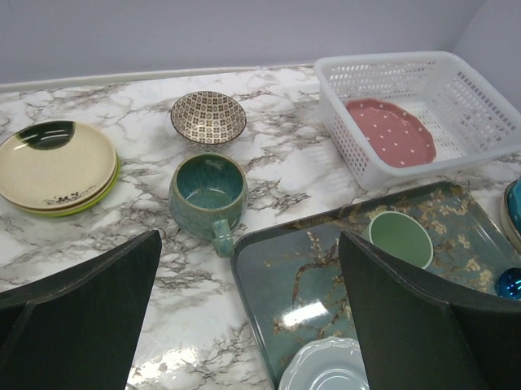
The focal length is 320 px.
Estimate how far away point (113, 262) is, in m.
0.11
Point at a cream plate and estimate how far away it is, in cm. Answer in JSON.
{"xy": [59, 162], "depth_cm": 45.1}
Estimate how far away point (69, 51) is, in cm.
54.6
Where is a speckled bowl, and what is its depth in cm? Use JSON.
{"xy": [207, 118], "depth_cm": 54.8}
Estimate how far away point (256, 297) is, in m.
0.41
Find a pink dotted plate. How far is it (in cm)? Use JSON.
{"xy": [400, 140], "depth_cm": 60.7}
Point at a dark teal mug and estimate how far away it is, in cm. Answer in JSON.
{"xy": [208, 187], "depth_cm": 47.2}
